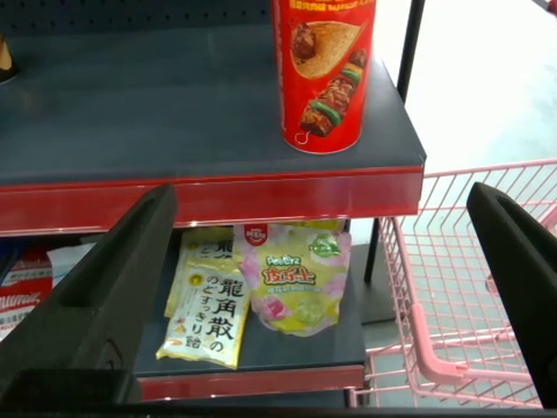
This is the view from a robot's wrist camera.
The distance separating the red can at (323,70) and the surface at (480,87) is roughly 226 centimetres.
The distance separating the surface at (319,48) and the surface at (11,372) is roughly 23 centimetres.
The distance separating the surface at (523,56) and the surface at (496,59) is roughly 20 centimetres.
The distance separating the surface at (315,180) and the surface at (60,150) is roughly 21 centimetres.
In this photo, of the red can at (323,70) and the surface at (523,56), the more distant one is the surface at (523,56).
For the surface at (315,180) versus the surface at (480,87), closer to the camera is the surface at (315,180).
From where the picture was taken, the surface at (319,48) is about 24 centimetres away.
